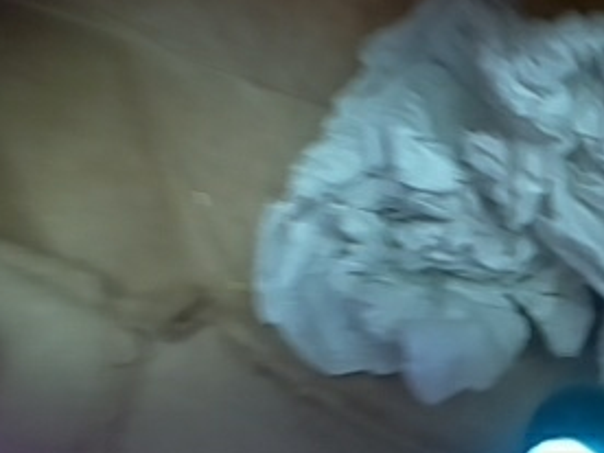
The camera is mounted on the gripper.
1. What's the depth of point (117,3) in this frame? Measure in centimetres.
13.2
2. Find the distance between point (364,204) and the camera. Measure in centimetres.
11.3
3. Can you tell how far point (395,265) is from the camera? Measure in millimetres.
112
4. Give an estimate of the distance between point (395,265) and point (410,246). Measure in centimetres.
0.4
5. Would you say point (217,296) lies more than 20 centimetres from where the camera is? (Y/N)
N
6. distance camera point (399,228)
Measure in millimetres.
112
